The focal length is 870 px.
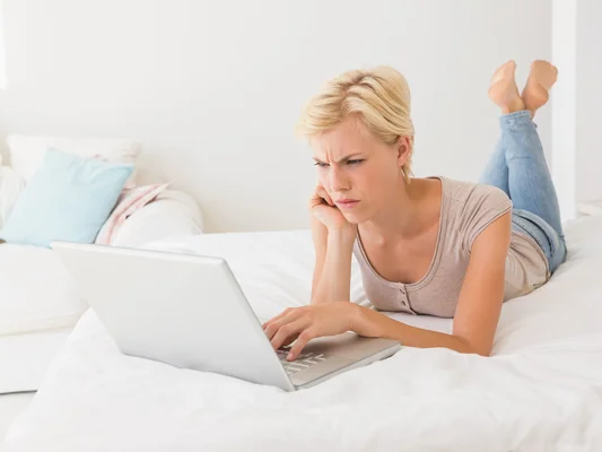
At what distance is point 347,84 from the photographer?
5.69 ft

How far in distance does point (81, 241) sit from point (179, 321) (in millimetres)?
1999

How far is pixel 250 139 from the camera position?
4.05 meters

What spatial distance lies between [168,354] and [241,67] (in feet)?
8.79

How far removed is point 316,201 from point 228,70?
7.11 feet

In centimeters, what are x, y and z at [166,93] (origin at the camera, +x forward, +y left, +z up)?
(398, 61, 61)

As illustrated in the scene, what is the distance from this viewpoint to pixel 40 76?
3922 mm

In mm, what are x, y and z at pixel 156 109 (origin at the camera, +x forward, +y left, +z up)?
(3991, 662, 535)

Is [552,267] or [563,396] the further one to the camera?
[552,267]

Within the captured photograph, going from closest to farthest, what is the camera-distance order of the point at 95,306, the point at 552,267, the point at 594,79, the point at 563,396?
the point at 563,396 < the point at 95,306 < the point at 552,267 < the point at 594,79

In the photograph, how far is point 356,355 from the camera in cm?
147

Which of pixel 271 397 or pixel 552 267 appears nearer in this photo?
pixel 271 397

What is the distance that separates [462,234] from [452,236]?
0.02 m

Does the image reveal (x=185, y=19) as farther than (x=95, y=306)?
Yes

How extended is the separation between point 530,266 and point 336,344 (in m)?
0.73

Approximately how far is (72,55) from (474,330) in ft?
9.29

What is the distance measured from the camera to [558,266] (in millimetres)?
2267

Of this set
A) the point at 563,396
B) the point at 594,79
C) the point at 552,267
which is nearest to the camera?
the point at 563,396

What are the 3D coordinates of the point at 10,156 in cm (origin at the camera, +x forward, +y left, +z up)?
(387, 129, 31)

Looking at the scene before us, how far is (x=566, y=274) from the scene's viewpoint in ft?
6.96

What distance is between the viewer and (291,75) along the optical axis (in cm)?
402

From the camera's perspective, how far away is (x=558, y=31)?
11.7ft

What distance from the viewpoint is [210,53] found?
3.97 metres
